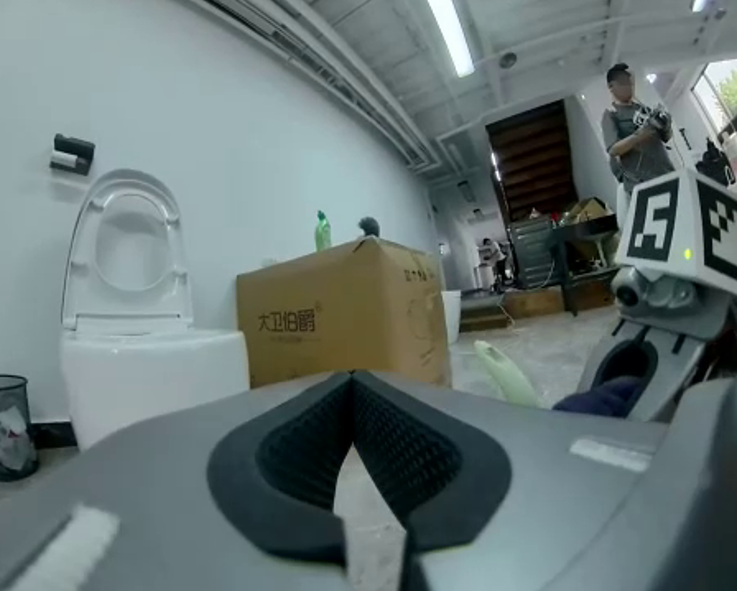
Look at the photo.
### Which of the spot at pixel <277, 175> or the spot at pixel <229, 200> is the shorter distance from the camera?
The spot at pixel <229, 200>

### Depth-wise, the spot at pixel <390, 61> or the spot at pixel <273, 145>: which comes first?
The spot at pixel <273, 145>

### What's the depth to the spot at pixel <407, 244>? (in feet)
10.3 ft

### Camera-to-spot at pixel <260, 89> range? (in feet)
4.3 ft

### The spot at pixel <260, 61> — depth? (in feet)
4.2 ft

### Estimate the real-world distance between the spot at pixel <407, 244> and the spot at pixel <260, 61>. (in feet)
8.4 ft

